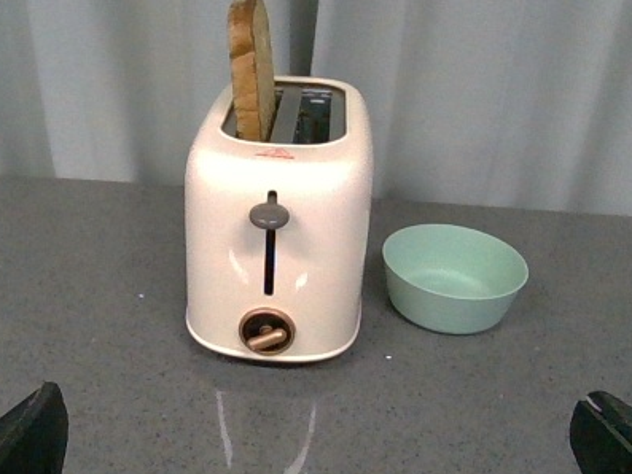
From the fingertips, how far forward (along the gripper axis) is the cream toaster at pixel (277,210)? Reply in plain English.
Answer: Along the tool axis, the cream toaster at pixel (277,210) sits beyond the tool tip by 275 millimetres.
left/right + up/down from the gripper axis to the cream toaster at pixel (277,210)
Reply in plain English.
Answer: To center the cream toaster at pixel (277,210) on the tool axis, the gripper moves 4 millimetres to the right and 88 millimetres down.
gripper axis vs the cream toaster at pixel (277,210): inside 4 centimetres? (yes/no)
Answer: no
